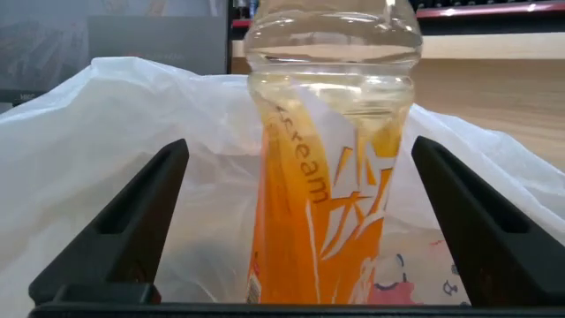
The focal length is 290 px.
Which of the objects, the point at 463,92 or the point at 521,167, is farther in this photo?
the point at 463,92

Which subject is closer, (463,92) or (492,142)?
(492,142)

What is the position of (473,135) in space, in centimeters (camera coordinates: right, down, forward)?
(12.1, -1.6, 17.6)

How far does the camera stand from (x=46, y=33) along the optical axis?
13.12 inches

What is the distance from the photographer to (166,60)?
319mm

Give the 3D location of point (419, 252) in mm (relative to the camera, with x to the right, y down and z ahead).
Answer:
(100, 64, 203)

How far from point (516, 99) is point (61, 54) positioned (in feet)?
1.69

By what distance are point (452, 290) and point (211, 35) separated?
31.1cm

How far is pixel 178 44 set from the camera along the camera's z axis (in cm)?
31.1

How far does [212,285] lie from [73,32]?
334 mm

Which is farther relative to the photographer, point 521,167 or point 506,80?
point 506,80

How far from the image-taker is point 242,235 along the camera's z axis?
204 millimetres

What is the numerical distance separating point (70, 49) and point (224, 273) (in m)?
0.32

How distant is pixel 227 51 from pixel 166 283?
235mm

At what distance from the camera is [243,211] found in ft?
0.64

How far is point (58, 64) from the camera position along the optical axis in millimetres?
337

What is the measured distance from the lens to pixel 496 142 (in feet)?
0.57

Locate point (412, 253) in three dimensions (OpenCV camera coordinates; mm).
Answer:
(96, 66, 205)

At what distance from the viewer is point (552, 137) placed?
30.2cm

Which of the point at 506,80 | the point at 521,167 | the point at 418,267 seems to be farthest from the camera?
the point at 506,80

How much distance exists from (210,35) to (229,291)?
25.0 cm

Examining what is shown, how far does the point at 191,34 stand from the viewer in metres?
0.31

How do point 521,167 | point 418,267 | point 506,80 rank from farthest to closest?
point 506,80, point 418,267, point 521,167
